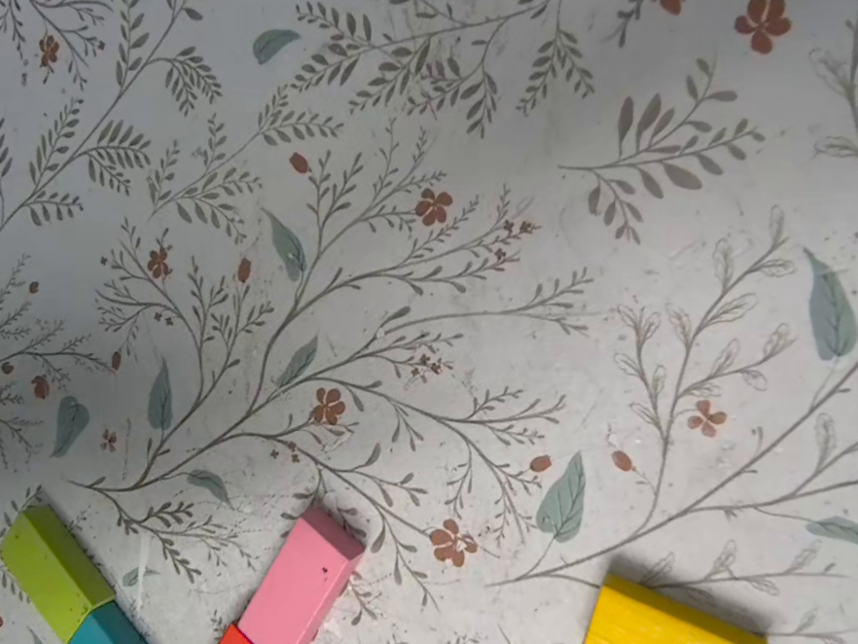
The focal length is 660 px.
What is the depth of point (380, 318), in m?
0.271
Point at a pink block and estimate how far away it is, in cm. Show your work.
Location: (319, 555)
Edge pixels: (269, 570), (330, 606)
Size in the image = √((330 - 269)² + (606 - 570)²) = 71 px
Real size ≈ 3.1 cm
Distance from the camera = focal length × real size / size in the image = 660 × 3.1 / 71 = 28.8 cm
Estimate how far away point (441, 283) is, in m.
0.262
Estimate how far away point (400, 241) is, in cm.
26.6
